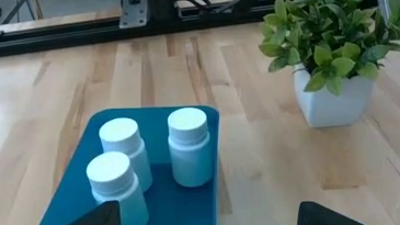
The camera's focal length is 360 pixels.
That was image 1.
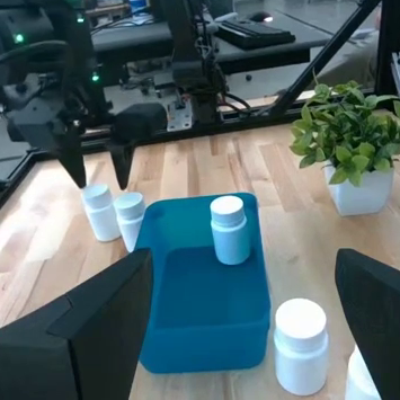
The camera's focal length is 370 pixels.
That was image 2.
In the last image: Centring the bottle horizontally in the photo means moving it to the left.
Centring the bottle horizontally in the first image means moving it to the right.
